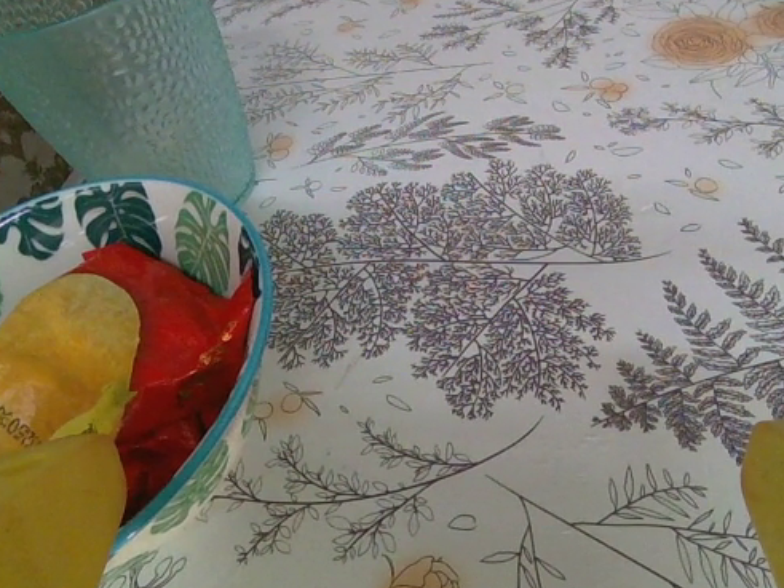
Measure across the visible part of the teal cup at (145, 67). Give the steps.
Actual size ≈ 6.7 cm
Edges: (16, 108), (222, 44)
Size in pixels = √((222 - 16)² + (108 - 44)²) = 216 px
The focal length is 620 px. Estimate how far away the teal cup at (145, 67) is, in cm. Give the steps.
Depth = focal length · actual size / size in pixels = 620 · 6.7 / 216 = 19.2 cm
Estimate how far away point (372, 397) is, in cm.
18.6
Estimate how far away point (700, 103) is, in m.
0.249
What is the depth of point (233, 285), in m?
0.171
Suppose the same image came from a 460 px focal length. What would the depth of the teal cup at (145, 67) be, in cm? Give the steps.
Depth = focal length · actual size / size in pixels = 460 · 6.7 / 216 = 14.3 cm
